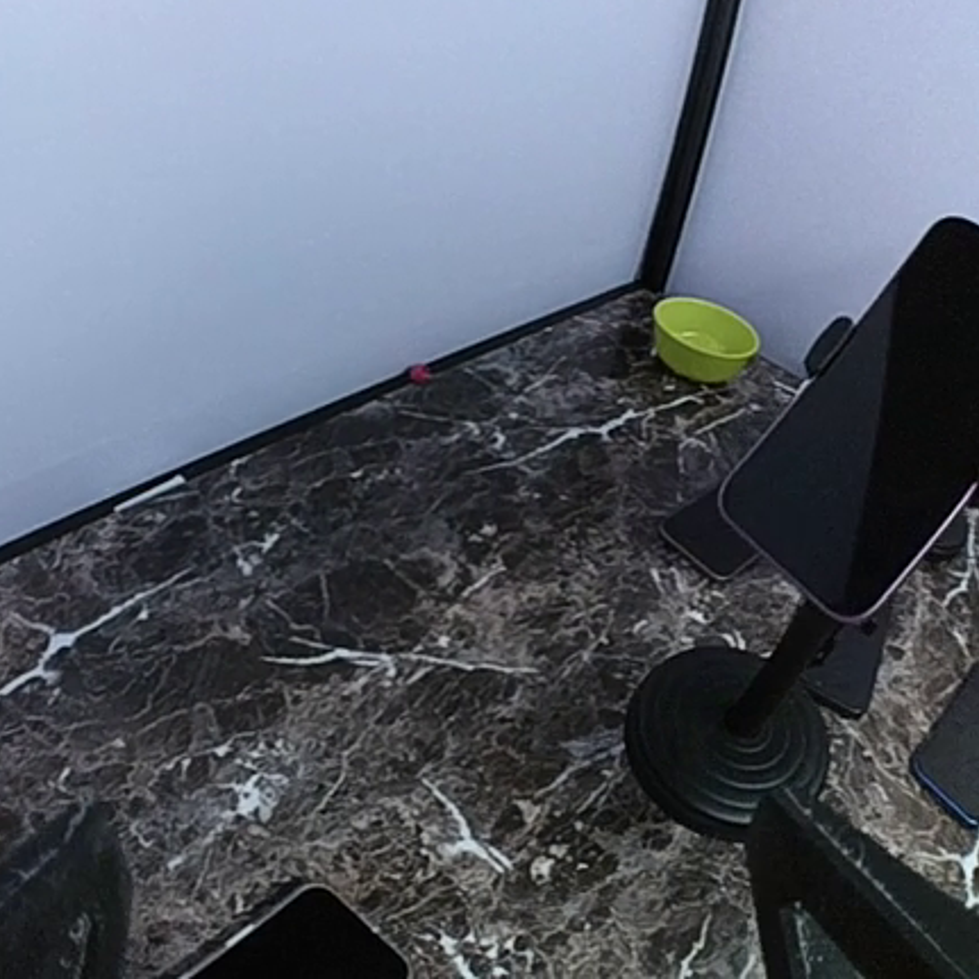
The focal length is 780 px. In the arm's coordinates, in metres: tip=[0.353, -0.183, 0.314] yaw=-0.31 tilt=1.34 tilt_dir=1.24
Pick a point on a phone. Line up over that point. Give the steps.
Phone: at (848, 489)
Where the gripper would land: below the image
Gap right in the image ≈ 0.138 m
Gap up in the image ≈ 0.130 m
Image right, in the arm's axes = (cos(yaw), sin(yaw)) = (cos(-0.31), sin(-0.31)) = (0.952, -0.305)
Image up, in the arm's axes = (-sin(yaw), cos(yaw)) = (0.305, 0.952)
Move = gap right × image right + gap up × image up = 0.138 × (0.952, -0.305) + 0.130 × (0.305, 0.952) = (0.171, 0.082) m
Target = tip + move = (0.353, -0.183) + (0.171, 0.082) = (0.524, -0.101) m
Length of the move = √(0.171² + 0.082²) = 0.190 m
Lined up to begin with (within 0.02 m)? 0.190 ≥ 0.02, so no
